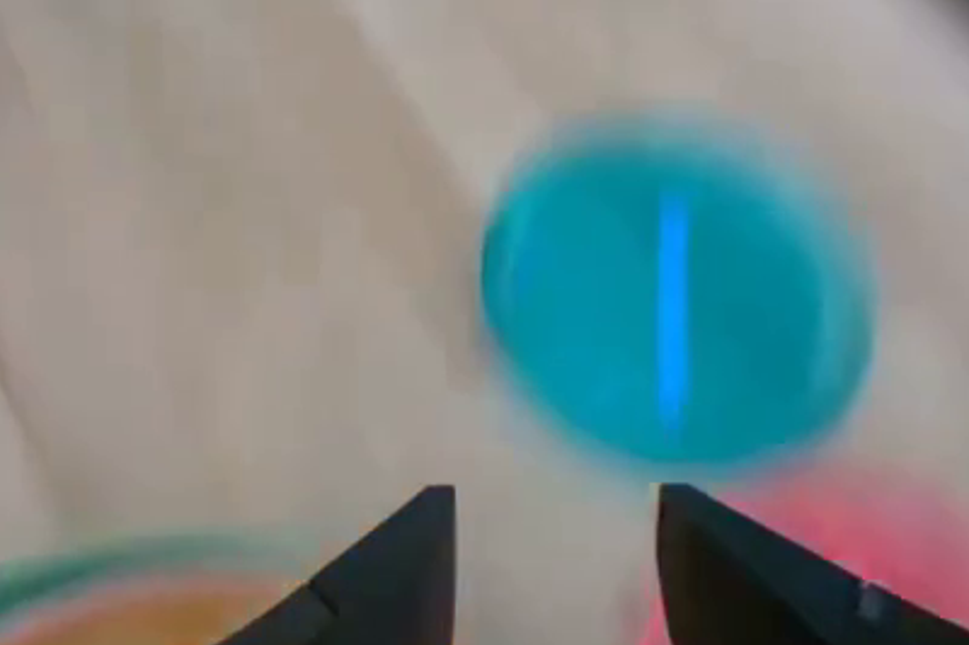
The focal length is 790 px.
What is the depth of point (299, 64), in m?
0.339
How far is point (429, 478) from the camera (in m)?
0.277
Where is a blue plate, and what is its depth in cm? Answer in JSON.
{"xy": [677, 292], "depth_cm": 31.5}
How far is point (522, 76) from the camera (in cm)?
35.1
